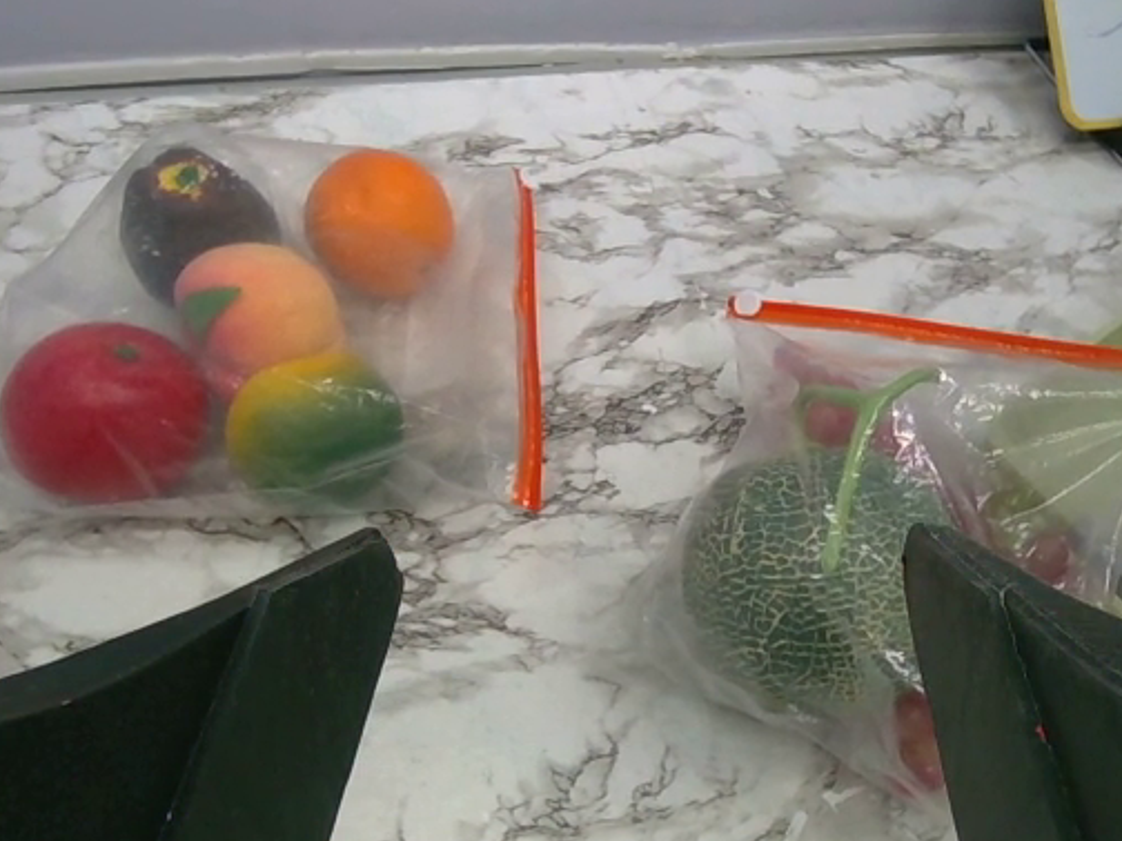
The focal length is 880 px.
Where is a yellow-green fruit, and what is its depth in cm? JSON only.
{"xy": [317, 423], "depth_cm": 36.9}
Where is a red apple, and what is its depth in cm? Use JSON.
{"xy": [103, 410], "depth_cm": 36.0}
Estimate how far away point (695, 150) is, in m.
0.618
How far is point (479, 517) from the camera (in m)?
0.438
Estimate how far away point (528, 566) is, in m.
0.427
